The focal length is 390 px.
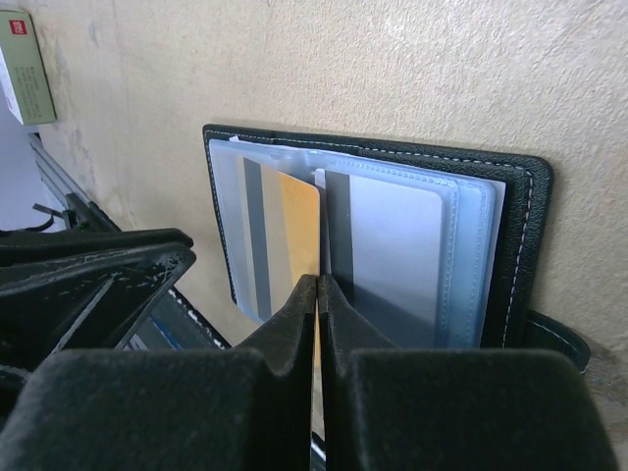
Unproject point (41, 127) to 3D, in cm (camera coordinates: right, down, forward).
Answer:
(-38.7, -15.8, 52.8)

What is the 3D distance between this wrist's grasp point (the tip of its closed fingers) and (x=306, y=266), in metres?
0.007

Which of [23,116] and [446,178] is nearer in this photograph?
[446,178]

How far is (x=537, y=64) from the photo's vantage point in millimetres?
85

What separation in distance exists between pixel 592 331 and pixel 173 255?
0.163 m

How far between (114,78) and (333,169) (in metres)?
0.228

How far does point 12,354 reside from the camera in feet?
0.511

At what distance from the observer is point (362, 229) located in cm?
12.8

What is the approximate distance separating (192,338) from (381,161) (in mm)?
252

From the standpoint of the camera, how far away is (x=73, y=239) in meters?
0.175

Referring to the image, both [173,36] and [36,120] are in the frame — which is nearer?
[173,36]

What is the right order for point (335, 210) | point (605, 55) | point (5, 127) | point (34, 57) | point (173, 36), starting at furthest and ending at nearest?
point (5, 127) > point (34, 57) > point (173, 36) > point (335, 210) > point (605, 55)

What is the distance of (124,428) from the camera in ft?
0.100

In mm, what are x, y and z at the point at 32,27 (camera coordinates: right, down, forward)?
(-293, -217, 388)

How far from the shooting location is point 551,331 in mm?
98

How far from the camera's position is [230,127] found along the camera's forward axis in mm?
178

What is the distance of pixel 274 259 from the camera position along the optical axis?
169mm

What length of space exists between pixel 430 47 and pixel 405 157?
2.9 centimetres

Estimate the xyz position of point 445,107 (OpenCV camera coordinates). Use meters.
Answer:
(0.034, -0.036, 0.103)

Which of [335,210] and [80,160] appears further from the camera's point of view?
[80,160]

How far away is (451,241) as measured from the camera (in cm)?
10.4

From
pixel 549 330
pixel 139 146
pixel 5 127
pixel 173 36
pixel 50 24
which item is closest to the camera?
pixel 549 330

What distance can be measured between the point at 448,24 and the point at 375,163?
0.041 meters

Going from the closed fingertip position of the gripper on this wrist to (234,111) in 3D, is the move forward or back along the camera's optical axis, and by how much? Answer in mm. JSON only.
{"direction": "forward", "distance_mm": 26}

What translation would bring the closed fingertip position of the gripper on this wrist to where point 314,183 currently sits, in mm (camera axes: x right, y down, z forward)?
(-1, -36, -11)

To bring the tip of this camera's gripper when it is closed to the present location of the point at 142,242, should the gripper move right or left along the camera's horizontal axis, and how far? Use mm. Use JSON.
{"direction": "left", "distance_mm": 84}

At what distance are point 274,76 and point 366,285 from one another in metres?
0.088
